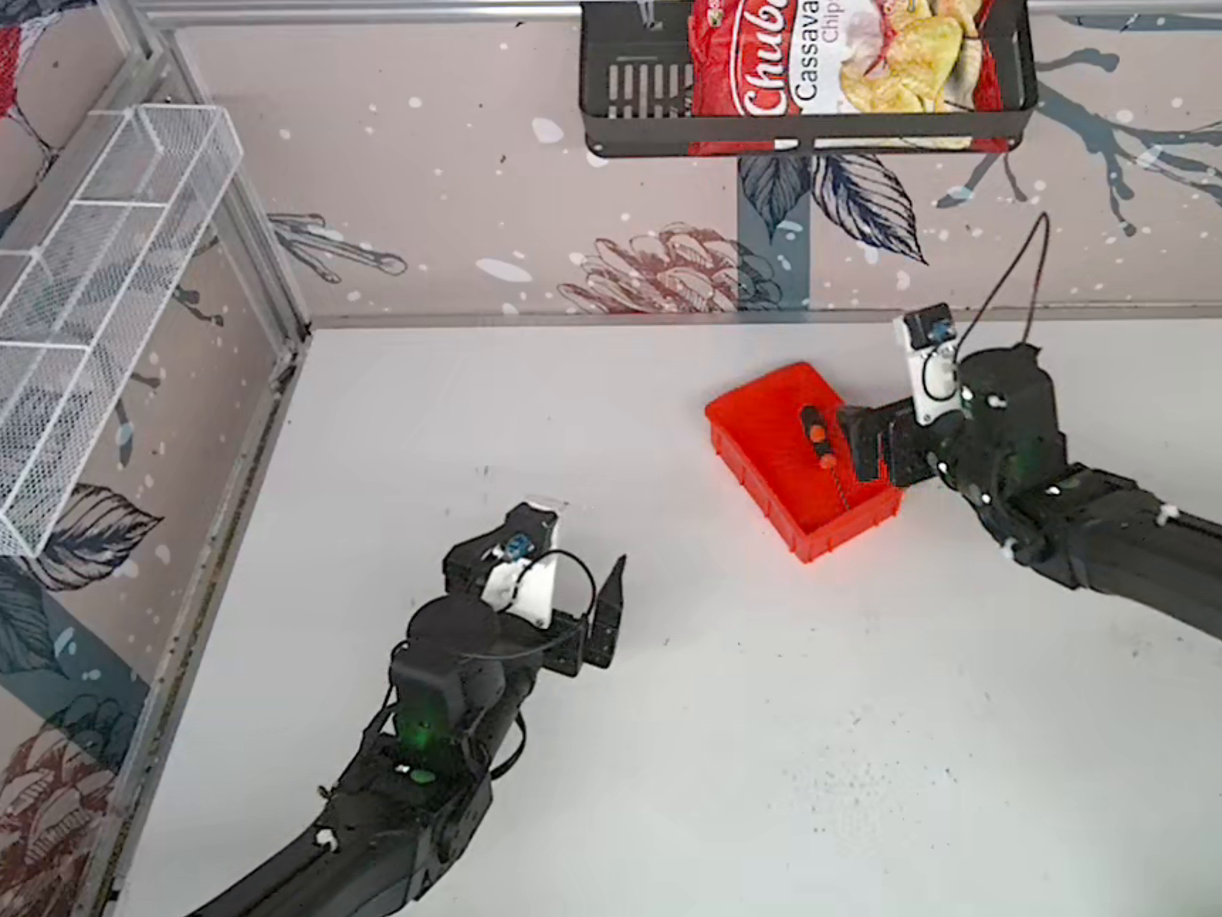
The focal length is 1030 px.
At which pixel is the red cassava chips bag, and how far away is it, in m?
(779, 29), 0.891 m
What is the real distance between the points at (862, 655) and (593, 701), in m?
0.250
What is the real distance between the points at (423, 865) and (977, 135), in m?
0.717
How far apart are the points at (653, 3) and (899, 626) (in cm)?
61.3
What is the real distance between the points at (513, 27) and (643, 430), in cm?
42.5
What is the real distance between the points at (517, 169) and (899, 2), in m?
0.462
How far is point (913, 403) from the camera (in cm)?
83.5
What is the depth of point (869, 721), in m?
0.913
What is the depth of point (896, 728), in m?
0.915
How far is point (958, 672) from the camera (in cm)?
94.5
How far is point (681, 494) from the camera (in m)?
1.098
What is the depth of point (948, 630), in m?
0.965
